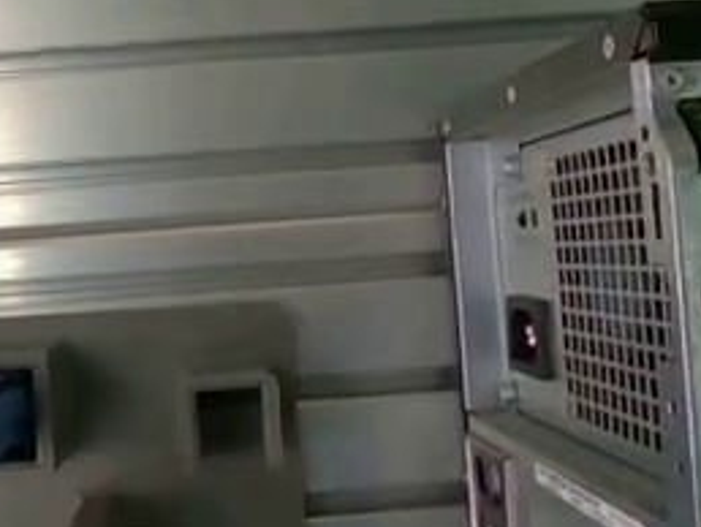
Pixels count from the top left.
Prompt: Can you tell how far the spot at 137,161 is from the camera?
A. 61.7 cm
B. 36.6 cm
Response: B

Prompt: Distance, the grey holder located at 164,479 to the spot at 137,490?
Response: 1.0 cm.

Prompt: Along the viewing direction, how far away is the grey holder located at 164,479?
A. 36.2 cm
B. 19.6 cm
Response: A

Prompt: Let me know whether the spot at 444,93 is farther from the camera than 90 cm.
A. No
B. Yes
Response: A

